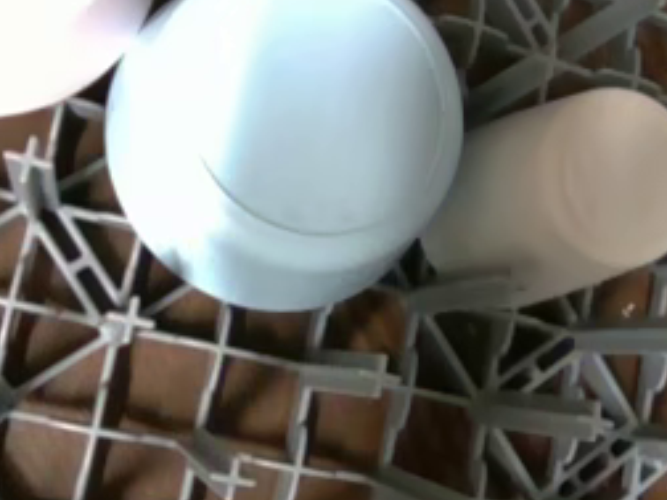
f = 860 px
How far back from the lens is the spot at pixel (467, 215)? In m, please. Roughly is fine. about 0.31 metres
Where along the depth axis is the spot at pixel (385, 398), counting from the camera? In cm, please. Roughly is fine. about 35 centimetres
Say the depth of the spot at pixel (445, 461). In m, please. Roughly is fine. about 0.35 metres
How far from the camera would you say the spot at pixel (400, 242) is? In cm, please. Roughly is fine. about 27 centimetres
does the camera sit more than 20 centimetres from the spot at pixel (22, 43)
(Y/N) Y
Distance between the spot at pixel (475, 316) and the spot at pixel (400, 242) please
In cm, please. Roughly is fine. about 10 centimetres
